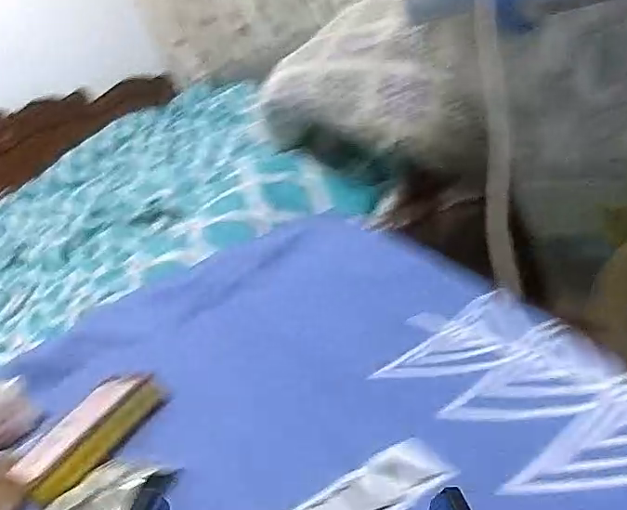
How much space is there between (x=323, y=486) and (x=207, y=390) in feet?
0.504

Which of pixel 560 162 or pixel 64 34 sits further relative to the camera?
pixel 64 34

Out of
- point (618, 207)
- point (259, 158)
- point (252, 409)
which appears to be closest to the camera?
point (252, 409)

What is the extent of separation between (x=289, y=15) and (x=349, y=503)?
1699mm

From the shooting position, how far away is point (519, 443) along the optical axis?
0.689 ft

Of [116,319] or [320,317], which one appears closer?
[320,317]

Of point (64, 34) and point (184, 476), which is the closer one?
point (184, 476)

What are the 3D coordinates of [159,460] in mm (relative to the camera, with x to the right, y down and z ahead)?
(-92, 119, 314)

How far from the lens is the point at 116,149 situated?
2070 mm

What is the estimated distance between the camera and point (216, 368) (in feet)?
1.296

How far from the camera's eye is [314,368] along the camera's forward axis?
33.7 centimetres

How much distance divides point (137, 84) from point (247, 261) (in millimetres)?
2069

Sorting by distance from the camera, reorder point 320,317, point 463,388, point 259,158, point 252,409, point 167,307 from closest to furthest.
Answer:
point 463,388 → point 252,409 → point 320,317 → point 167,307 → point 259,158

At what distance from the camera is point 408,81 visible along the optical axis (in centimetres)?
60.5

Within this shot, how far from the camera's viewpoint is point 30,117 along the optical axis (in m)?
2.106

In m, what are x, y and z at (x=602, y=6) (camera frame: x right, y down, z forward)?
(0.213, -0.197, 0.364)

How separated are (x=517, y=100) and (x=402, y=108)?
14.2 centimetres

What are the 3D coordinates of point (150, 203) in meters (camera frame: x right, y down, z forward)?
(-0.342, -0.116, 1.186)

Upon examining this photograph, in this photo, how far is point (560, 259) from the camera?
0.566 metres

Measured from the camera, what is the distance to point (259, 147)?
3.298 feet

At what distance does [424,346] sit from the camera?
0.312 metres

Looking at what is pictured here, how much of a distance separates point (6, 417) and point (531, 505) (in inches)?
17.65

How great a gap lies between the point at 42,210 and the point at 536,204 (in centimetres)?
174.4
